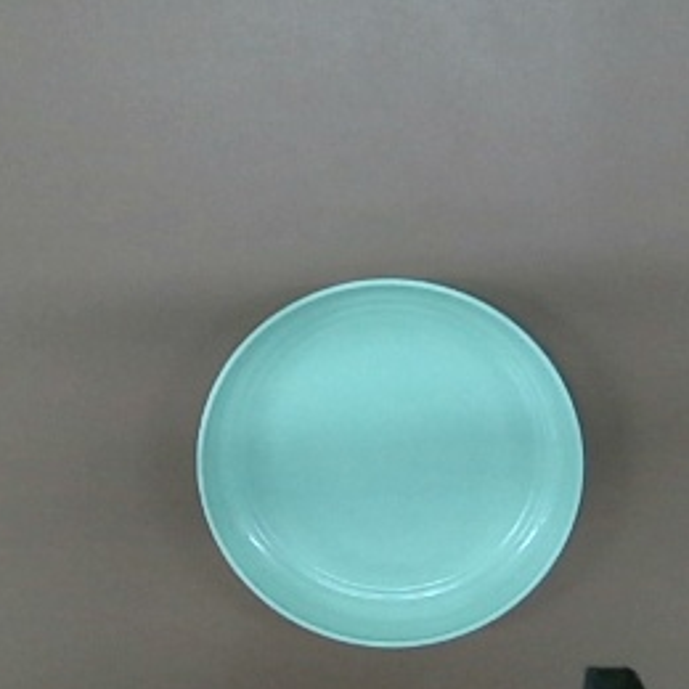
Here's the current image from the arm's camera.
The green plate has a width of 19.6 cm.
